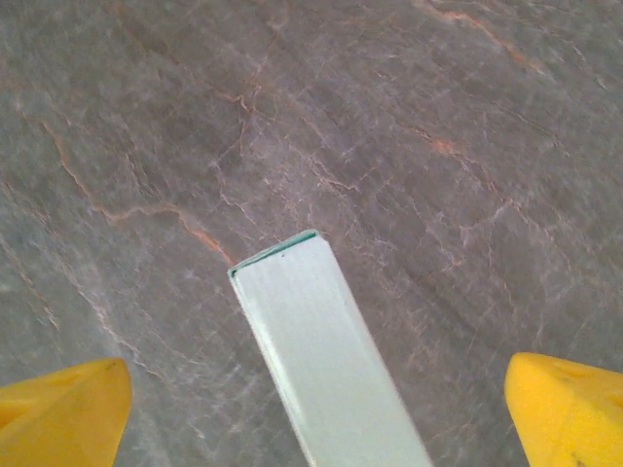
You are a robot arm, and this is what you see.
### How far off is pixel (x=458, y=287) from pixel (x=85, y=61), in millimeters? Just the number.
316

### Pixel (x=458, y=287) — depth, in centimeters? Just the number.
25.8

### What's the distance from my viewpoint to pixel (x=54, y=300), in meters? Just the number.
0.246

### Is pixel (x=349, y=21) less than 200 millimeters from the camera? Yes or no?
No

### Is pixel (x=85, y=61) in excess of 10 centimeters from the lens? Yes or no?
Yes

